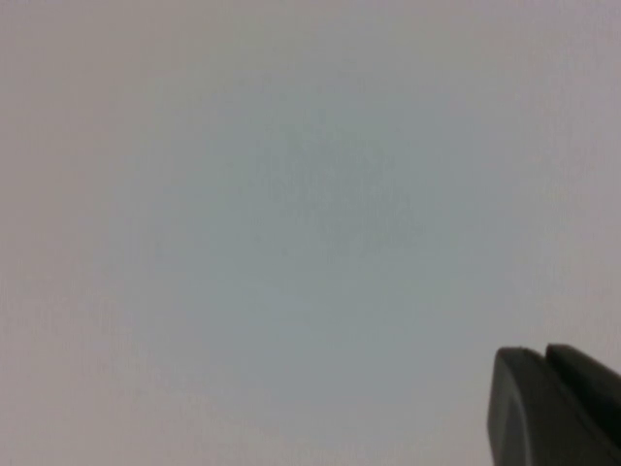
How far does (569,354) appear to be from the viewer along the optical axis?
105mm

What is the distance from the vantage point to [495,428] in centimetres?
11.1

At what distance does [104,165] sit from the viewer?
11.54 inches
